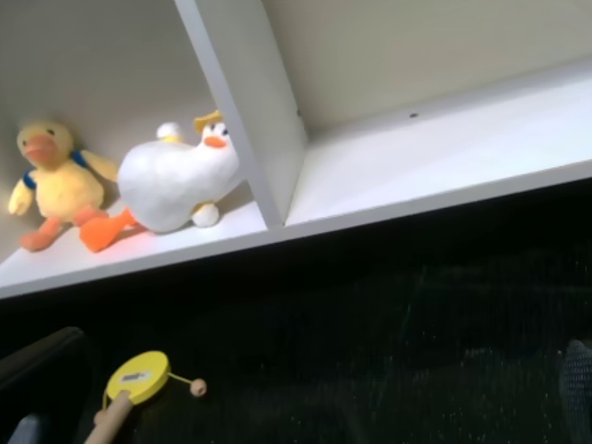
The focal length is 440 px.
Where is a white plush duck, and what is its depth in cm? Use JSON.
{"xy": [176, 176], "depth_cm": 34.2}
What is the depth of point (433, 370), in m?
0.284
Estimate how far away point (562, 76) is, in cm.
40.8
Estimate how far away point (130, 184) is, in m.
0.350
